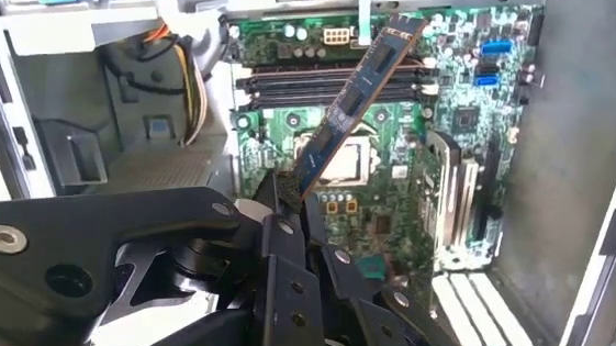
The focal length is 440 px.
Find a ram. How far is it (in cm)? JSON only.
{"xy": [364, 89], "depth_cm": 14.4}
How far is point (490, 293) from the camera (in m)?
0.412
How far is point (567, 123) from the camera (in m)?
0.311
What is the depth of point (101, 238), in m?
0.079
